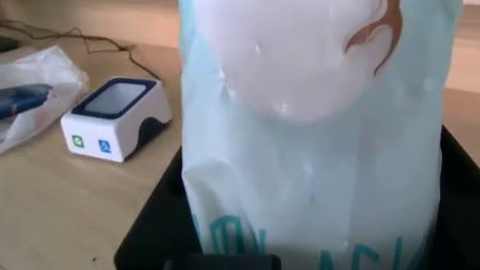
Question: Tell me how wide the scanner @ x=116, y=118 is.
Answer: 9.6 cm wide.

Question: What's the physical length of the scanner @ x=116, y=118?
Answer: 14.0 cm end to end.

